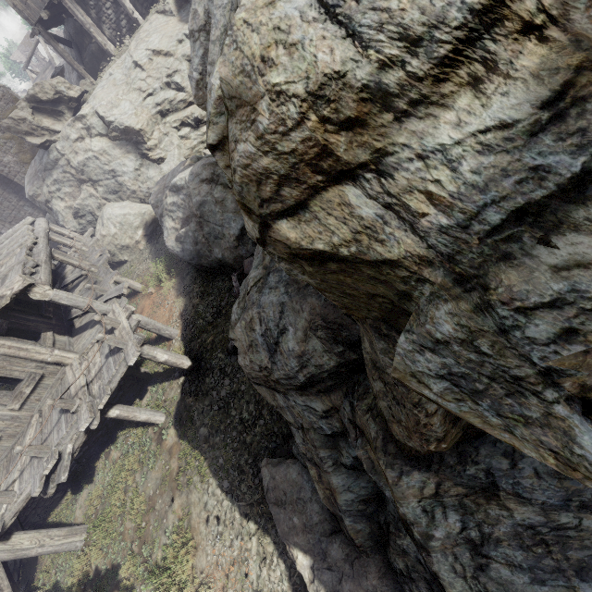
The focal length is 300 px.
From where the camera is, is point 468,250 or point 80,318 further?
point 80,318

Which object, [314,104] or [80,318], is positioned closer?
[314,104]

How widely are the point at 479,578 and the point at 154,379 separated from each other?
11454 mm

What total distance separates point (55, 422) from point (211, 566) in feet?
20.2

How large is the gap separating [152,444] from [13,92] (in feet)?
112

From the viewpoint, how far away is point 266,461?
6.92 metres

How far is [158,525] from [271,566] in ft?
13.3

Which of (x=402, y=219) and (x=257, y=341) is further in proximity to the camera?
(x=257, y=341)

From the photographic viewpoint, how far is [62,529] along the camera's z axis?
9.74 meters

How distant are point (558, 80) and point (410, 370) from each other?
3.93 ft

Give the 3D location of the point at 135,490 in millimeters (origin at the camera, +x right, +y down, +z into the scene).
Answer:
(-5202, 6311, 9594)

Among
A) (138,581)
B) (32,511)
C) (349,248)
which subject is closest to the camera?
(349,248)

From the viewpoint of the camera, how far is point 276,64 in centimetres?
119

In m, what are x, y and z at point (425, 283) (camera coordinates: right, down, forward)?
(0.56, -0.05, 1.29)

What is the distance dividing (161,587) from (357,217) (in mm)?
10192

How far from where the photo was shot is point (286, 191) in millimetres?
1459

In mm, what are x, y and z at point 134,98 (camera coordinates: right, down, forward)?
(-8180, -10008, 15000)

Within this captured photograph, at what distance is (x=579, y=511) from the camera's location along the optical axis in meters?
2.26

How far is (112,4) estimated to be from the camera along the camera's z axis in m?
17.3

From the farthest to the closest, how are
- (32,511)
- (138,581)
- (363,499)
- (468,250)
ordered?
(32,511)
(138,581)
(363,499)
(468,250)

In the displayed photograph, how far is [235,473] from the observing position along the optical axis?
783cm

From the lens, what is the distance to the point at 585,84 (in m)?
0.85

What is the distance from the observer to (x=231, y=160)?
1.63m
